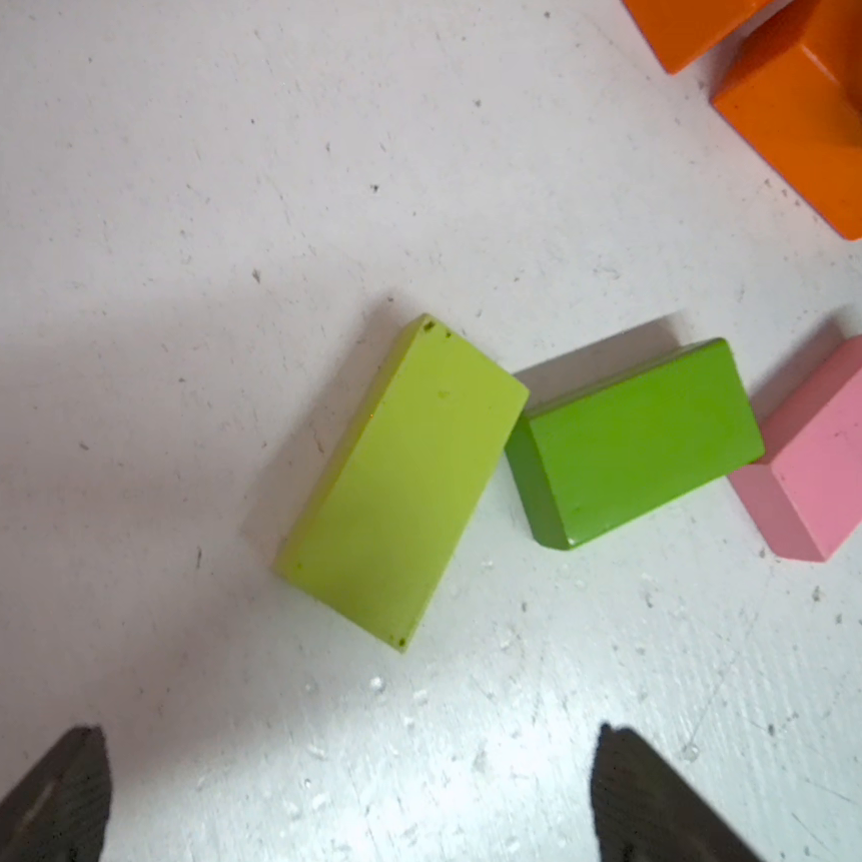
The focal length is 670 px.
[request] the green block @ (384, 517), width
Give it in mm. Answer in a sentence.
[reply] For the green block @ (384, 517), the width is 31 mm.
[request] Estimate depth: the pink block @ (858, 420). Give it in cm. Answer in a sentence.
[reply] In camera coordinates, the pink block @ (858, 420) has a depth of 17.2 cm.
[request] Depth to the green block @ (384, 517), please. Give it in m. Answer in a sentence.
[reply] The distance from the camera to the green block @ (384, 517) is 0.136 m.
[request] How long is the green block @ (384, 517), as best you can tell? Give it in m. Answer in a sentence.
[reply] In real life, the green block @ (384, 517) is about 0.058 m long.
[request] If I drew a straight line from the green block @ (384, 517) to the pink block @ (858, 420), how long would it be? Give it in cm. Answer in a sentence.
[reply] Between the green block @ (384, 517) and the pink block @ (858, 420), the distance is 12.9 cm.
